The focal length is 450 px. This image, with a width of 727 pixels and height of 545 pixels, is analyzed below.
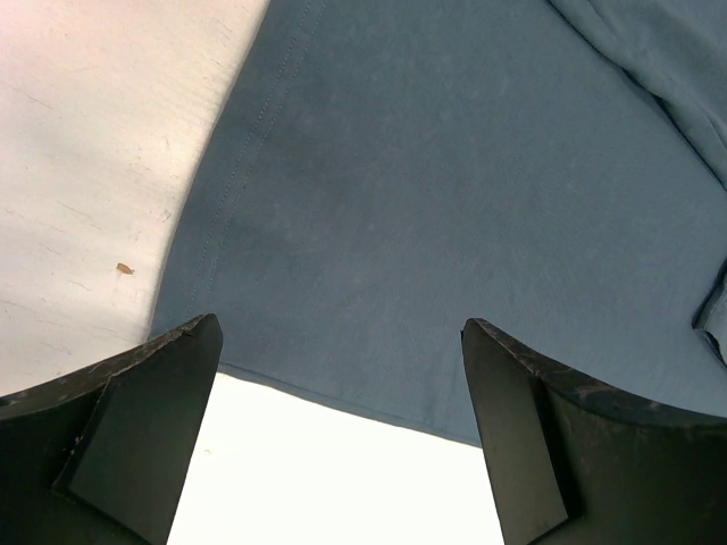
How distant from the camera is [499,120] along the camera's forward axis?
0.783ft

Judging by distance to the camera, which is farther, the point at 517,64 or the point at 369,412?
the point at 369,412

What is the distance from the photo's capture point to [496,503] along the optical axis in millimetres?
115

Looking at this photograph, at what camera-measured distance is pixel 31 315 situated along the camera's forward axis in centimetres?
18.3

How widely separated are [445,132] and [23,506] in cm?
21.8

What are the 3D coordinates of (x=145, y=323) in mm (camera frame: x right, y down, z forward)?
(-95, 21, 201)

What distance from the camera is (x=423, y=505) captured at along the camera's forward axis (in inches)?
11.82

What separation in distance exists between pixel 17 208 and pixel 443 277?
20.1 centimetres

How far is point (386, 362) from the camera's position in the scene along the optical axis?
0.837ft

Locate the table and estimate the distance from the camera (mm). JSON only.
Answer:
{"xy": [80, 136], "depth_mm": 172}

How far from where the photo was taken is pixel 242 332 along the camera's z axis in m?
0.219

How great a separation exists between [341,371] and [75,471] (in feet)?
0.577

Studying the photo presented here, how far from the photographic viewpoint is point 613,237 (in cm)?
29.6

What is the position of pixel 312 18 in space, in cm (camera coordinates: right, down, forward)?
(-1.8, -11.1, 19.0)

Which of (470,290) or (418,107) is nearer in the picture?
(418,107)

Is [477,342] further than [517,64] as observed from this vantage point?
No

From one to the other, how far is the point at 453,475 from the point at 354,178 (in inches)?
8.38

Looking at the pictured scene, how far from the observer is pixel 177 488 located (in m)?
0.118
